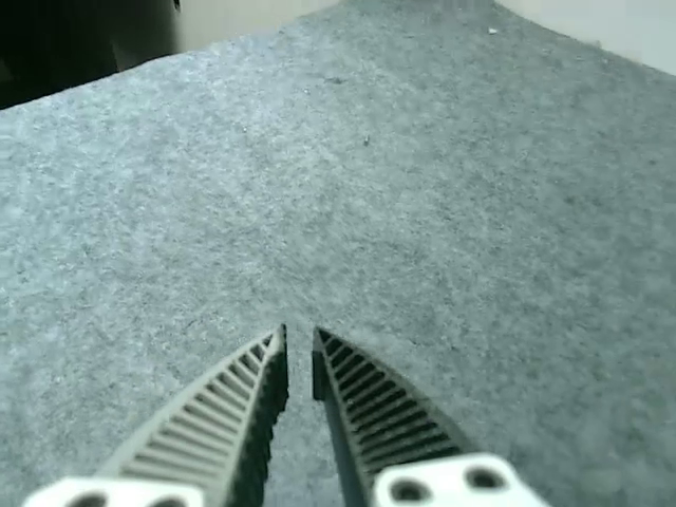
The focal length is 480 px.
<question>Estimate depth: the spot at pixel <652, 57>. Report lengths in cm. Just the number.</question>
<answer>39.3</answer>
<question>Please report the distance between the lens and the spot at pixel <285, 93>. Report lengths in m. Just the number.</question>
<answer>0.346</answer>
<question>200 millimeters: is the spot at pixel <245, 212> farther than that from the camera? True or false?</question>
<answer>True.</answer>
